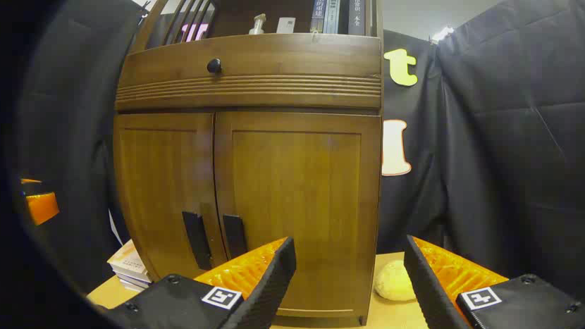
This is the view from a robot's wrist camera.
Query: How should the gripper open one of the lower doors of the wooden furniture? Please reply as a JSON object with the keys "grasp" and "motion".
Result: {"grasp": "Close the fingers gently around the door's dark handle.", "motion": "Pull slowly outwards, following the arc of the door as it swings on its hinge."}
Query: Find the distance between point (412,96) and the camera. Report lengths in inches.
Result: approximately 40.3 inches
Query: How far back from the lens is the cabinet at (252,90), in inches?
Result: approximately 13.8 inches
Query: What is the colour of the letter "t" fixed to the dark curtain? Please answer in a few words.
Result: Yellow, slightly greenish
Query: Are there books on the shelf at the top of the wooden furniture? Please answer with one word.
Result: Yes
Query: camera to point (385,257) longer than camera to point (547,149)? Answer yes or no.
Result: yes
